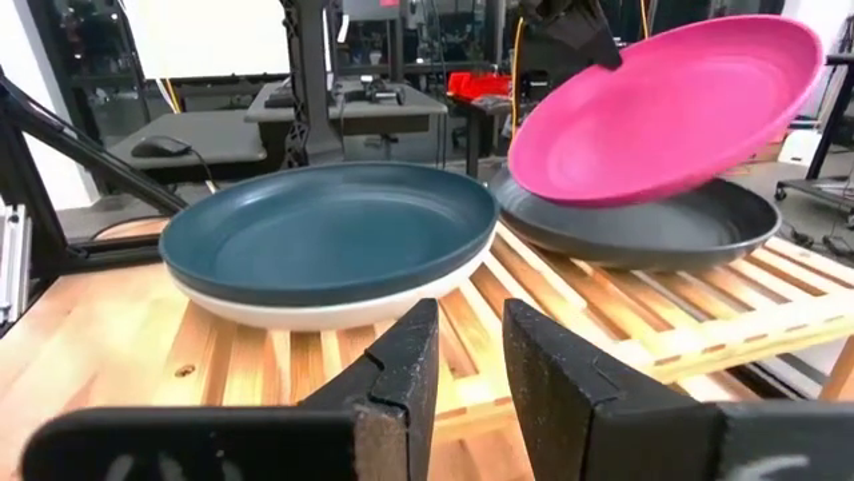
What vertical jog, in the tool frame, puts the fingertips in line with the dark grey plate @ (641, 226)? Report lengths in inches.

The gripper should go 1.6 in down.

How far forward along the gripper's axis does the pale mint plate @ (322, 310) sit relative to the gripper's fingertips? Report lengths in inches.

Around 2.7 in forward.

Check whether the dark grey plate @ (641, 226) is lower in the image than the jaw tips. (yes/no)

No.

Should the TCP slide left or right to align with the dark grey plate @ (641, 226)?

Right, as far as I can tell.

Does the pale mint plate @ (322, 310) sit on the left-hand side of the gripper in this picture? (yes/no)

yes

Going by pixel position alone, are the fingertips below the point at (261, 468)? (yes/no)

No.

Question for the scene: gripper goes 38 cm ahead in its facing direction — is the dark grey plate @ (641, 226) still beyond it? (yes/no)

no

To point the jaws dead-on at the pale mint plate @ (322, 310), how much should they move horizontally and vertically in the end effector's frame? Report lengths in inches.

It's 2.4 in left and 1.5 in down.

